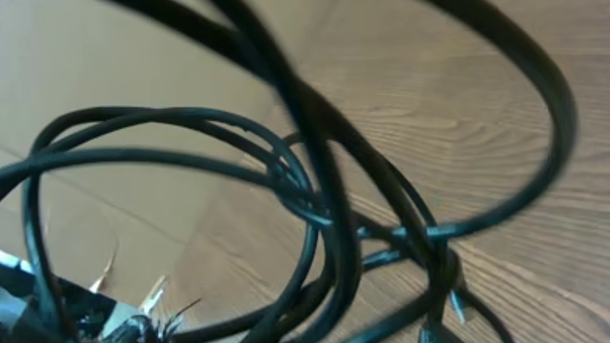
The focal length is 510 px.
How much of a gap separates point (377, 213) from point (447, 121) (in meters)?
0.130

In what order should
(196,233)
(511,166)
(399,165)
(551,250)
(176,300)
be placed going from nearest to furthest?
(551,250), (511,166), (399,165), (176,300), (196,233)

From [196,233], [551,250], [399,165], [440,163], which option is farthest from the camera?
[196,233]

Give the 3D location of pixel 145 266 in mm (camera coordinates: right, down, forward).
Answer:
(-290, 171, 913)

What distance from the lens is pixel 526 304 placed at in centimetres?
39.8

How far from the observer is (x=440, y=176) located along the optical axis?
0.538m

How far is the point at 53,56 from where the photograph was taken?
2.599 feet

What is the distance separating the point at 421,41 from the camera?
2.261ft

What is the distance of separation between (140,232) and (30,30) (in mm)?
378

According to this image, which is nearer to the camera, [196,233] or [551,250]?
[551,250]

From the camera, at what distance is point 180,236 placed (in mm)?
933

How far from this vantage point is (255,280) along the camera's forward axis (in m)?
0.711

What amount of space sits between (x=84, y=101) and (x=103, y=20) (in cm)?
13.6

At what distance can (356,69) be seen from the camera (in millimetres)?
787

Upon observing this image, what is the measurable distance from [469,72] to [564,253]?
0.849 feet

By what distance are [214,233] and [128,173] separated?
18.5cm

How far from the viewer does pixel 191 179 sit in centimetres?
92.4

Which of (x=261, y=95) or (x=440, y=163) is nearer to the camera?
(x=440, y=163)

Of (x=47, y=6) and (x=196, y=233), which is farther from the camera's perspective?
(x=196, y=233)

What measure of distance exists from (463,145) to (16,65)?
0.676m

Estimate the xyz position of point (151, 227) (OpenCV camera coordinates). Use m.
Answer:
(-0.276, 0.100, 0.906)

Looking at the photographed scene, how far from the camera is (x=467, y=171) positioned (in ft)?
1.678

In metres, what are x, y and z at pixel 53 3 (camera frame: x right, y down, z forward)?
(-0.397, -0.265, 0.780)
